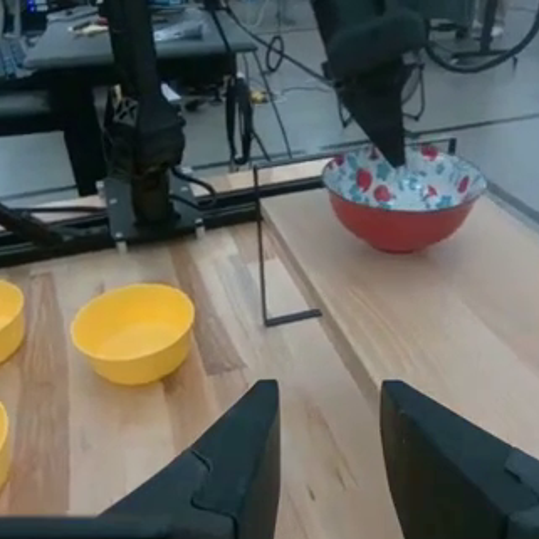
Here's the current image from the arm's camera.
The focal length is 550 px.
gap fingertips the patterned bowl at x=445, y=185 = 35.6 cm
